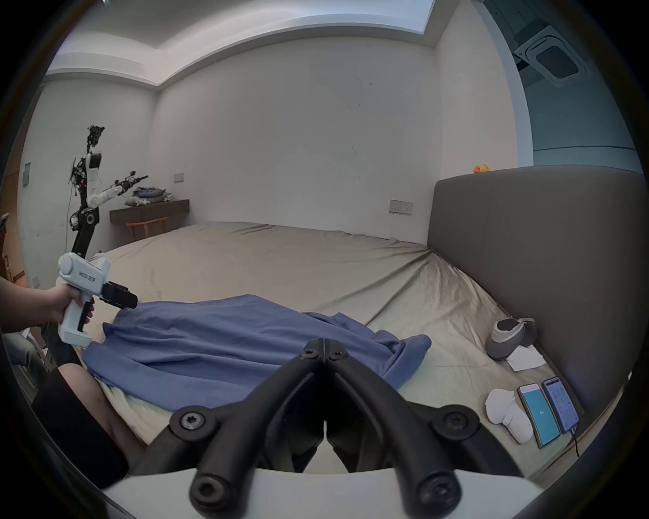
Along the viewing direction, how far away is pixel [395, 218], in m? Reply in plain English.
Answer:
Close to 1.36 m.
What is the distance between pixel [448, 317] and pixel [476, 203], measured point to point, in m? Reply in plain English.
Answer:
About 0.57 m.
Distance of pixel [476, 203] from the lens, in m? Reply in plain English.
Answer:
0.66 m.
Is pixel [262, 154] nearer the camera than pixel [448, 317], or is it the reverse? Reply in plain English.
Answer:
It looks like pixel [448, 317] is nearer.
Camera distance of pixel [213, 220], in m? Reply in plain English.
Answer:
Close to 1.63 m.
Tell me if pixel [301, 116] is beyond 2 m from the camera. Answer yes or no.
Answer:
No.
